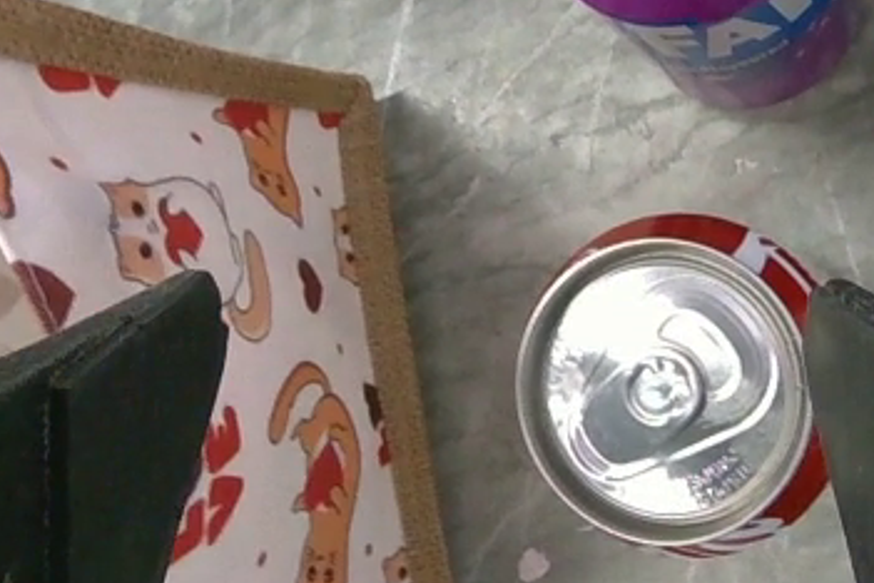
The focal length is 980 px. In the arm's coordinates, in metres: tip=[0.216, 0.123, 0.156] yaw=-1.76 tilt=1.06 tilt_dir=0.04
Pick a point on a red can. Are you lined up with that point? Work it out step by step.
Red can: at (663, 392)
Spot straight below the gripper: (602, 293)
Error right in the image ≈ 0.011 m
Error up in the image ≈ -0.017 m
Image right, in the arm's axes = (cos(yaw), sin(yaw)) = (cos(-1.76), sin(-1.76)) = (-0.188, -0.982)
Image up, in the arm's axes = (-sin(yaw), cos(yaw)) = (0.982, -0.188)
Move = error right × image right + error up × image up = 0.011 × (-0.188, -0.982) + (-0.017) × (0.982, -0.188) = (-0.019, -0.008) m
New position = tip + move = (0.216, 0.123) + (-0.019, -0.008) = (0.197, 0.115) m
Distance to move = √((-0.019)² + (-0.008)²) = 0.021 m
Lined up (within 0.02 m)? 0.021 ≥ 0.02, so no
